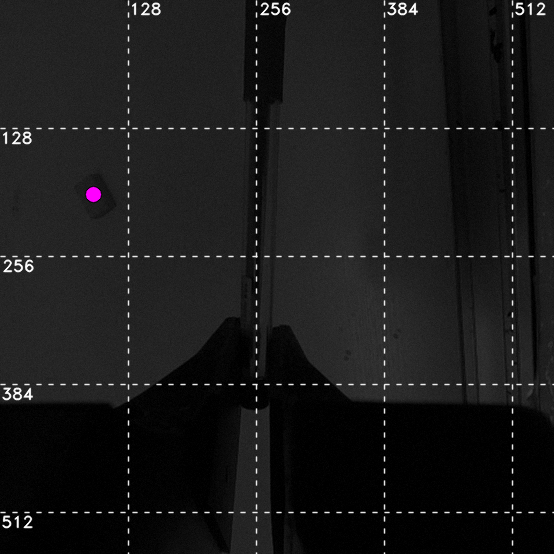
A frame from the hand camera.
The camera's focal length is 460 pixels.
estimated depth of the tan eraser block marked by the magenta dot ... 15.3 in
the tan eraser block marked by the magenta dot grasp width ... 1.1 in
